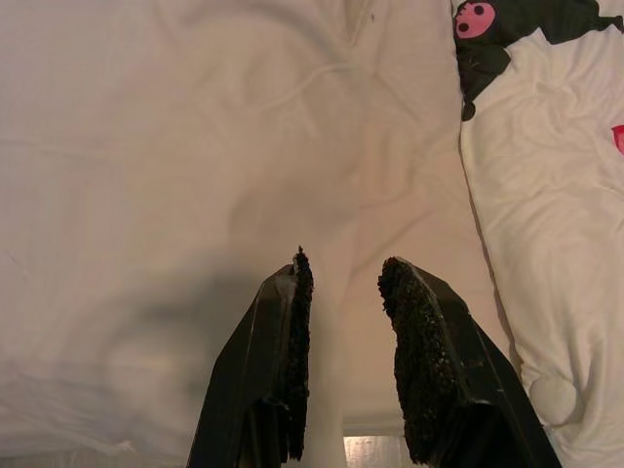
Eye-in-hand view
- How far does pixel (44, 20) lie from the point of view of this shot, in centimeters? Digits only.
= 21.4
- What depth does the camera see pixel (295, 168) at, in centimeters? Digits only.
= 24.0
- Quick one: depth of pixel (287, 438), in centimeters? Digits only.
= 7.7
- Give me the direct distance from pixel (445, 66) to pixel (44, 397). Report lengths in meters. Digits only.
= 0.430
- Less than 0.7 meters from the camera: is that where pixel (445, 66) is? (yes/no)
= Yes.
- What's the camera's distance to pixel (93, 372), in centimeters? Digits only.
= 18.3
